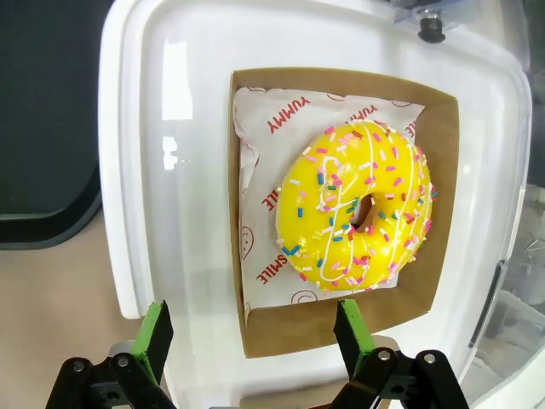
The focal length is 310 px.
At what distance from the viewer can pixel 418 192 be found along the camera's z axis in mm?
148

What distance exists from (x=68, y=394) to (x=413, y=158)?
0.582 feet

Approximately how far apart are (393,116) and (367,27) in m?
0.06

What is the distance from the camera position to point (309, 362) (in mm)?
209

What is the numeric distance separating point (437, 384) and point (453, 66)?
0.20 m

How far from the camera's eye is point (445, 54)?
17.2cm

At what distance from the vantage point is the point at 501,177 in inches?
8.56

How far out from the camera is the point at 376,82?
0.14m

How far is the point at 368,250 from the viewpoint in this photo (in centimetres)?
15.4

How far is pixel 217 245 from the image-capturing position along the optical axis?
6.56 inches

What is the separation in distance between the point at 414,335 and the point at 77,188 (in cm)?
27.6

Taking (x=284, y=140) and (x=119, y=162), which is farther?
(x=284, y=140)

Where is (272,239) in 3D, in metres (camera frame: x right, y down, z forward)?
(0.000, 0.016, 0.171)

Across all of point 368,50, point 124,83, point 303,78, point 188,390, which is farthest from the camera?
point 188,390

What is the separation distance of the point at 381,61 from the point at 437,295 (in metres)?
0.19

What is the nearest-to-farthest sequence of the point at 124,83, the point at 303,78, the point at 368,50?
1. the point at 124,83
2. the point at 303,78
3. the point at 368,50

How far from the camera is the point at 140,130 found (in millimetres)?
126

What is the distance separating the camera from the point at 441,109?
15.9cm

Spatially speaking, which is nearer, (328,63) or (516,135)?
(328,63)

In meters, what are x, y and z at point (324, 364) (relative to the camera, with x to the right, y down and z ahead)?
(0.039, 0.118, 0.214)

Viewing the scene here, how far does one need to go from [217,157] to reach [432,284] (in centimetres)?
15.6

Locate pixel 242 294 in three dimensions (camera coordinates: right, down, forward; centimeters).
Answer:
(-1.6, 4.4, 15.9)

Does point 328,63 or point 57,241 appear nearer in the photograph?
point 57,241
